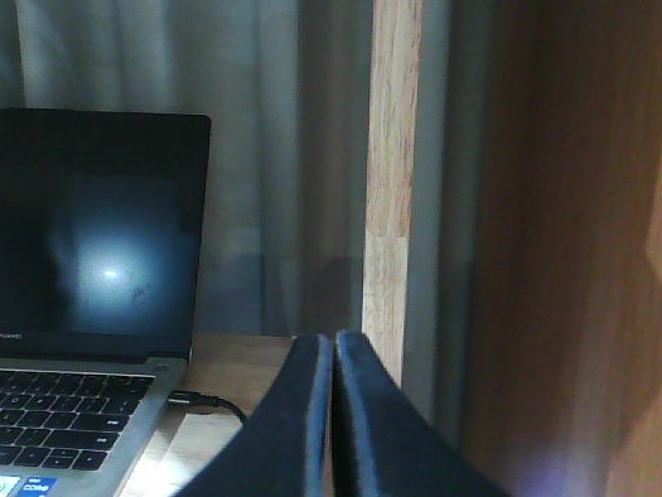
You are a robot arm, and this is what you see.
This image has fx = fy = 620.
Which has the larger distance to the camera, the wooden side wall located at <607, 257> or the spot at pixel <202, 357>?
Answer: spot at pixel <202, 357>
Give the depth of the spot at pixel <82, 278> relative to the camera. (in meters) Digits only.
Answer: 0.548
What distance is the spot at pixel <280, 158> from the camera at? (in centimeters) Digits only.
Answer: 64.5
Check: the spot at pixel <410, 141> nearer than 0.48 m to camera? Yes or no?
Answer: Yes
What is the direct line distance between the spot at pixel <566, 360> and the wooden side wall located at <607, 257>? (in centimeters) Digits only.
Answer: 9.9
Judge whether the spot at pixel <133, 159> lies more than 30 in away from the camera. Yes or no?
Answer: No
